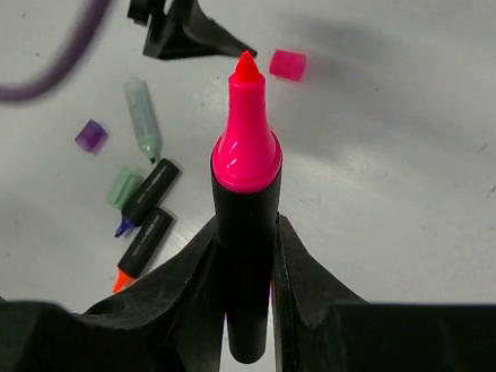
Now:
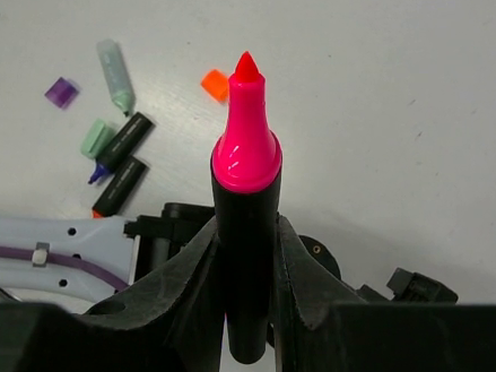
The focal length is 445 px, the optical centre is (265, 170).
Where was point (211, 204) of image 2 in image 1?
hidden
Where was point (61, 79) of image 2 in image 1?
[91, 122]
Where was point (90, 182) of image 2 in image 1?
[117, 235]
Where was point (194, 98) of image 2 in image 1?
hidden
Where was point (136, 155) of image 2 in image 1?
[162, 206]
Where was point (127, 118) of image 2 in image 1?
[153, 165]
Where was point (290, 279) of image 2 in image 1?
on the gripper
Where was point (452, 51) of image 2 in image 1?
out of view
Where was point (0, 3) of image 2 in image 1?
[38, 42]
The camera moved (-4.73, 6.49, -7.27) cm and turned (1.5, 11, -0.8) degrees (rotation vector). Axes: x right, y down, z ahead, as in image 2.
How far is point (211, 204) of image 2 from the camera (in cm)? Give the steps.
Same point in image 1: hidden, so can't triangulate
Depth ~ 48.2 cm
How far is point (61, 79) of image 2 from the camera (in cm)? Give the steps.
Same point in image 1: (91, 122)
Lens distortion: small
With the camera's turn undone = (91, 122) rotated by (-1.5, -11, 0.8) degrees = (-16, 126)
Parallax in x = -16 - 61 = -77 px
Pixels from centre = -16 - 265 = -281 px
Depth = (focal length * move right - pixels from centre * move ahead) / parallax = (445 * (-4.73) - (-281) * (-7.27)) / (-77) = (-2104.85 - 2042.87) / (-77) = -4147.72 / (-77) = 53.9 cm
